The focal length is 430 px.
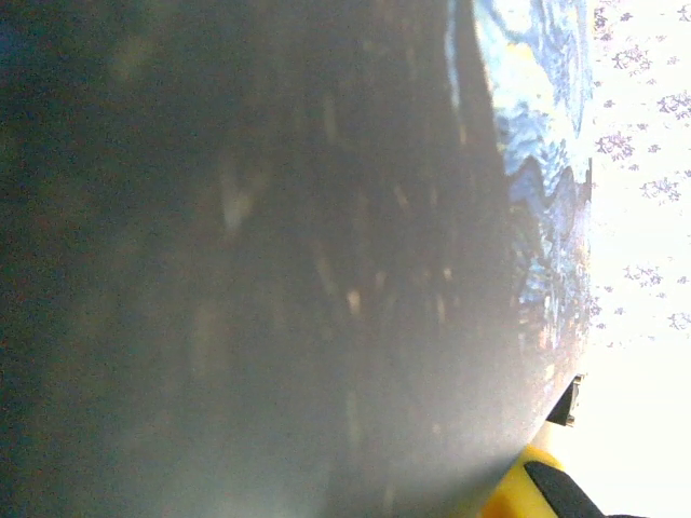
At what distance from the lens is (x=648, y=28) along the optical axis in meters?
0.570

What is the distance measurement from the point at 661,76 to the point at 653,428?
492 mm

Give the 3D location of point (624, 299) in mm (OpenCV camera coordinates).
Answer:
(394, 57, 603)

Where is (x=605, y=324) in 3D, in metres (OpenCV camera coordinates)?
(0.373, 0.095, 0.616)

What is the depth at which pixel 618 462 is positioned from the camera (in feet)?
2.029

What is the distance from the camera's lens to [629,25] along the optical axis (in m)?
0.578

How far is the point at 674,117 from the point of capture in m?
0.565

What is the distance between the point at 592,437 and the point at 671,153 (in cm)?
42.3

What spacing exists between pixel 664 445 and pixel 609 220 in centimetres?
32.7

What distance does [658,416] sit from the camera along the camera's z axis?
594mm

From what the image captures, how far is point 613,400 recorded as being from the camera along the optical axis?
2.020 feet

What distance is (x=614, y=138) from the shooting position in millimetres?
596

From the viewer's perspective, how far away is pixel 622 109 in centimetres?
58.9

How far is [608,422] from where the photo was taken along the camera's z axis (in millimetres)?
621

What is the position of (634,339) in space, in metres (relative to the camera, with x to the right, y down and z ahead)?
(0.406, 0.114, 0.601)

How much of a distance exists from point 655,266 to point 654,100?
22.7 centimetres

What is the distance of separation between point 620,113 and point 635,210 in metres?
0.139

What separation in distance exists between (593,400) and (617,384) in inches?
1.63
